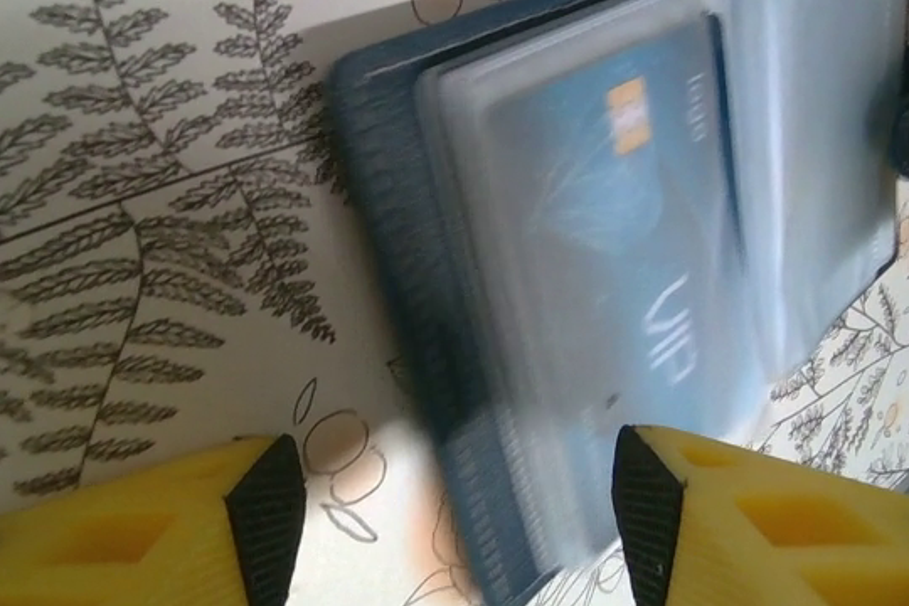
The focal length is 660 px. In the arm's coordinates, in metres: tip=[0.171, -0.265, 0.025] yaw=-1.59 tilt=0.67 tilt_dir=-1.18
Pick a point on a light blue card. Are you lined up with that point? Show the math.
Light blue card: pixel (606, 249)
Spot straight below the gripper: (422, 431)
Error right in the picture ~ 0.032 m
Error up in the picture ~ 0.026 m
Picture right, in the arm's axes = (cos(yaw), sin(yaw)) = (cos(-1.59), sin(-1.59)) = (-0.019, -1.000)
Picture up, in the arm's axes = (-sin(yaw), cos(yaw)) = (1.000, -0.019)
Move = error right * picture right + error up * picture up = 0.032 * (-0.019, -1.000) + 0.026 * (1.000, -0.019) = (0.025, -0.032) m
New position = tip + move = (0.171, -0.265) + (0.025, -0.032) = (0.196, -0.297) m
Distance to move = sqrt(0.025**2 + (-0.032)**2) = 0.041 m
Lined up (within 0.02 m)? 0.041 >= 0.02, so no
